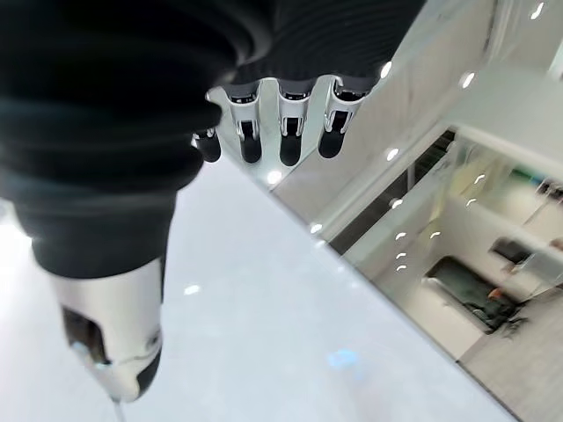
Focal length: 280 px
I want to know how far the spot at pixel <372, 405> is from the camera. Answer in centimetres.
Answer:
45.1 cm or so.
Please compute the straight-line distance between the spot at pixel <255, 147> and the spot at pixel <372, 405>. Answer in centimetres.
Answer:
approx 46.2 cm
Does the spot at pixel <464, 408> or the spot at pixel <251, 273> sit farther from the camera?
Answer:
The spot at pixel <251, 273> is further away.
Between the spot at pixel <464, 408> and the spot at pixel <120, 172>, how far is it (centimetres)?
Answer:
The distance is about 55.3 cm.
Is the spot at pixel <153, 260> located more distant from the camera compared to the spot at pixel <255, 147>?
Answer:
no
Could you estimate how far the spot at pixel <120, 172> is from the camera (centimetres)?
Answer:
Looks like 4.9 cm.
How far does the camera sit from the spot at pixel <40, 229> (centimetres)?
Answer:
Close to 5.2 cm.
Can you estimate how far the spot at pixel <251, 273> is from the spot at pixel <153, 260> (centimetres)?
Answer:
They're about 52.3 cm apart.
